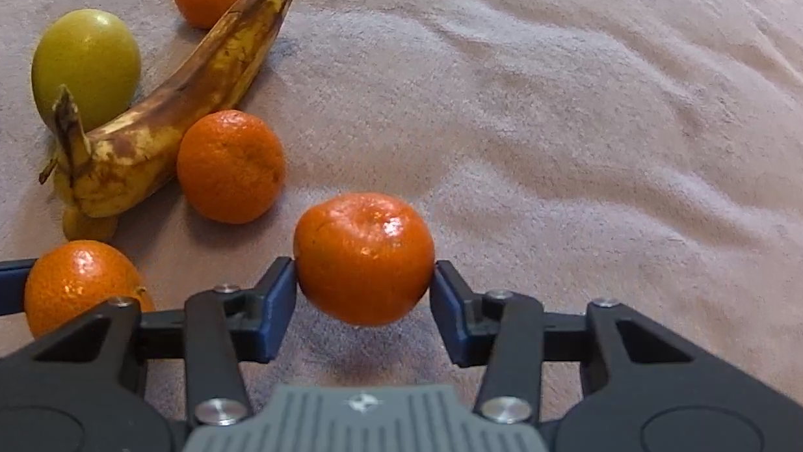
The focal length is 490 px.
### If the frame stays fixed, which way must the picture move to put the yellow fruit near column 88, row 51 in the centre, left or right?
right

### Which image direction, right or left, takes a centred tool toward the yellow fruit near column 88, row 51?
left

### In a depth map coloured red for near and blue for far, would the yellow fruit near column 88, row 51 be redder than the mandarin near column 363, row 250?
no

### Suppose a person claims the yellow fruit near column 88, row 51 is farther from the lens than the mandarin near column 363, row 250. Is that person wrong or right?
right

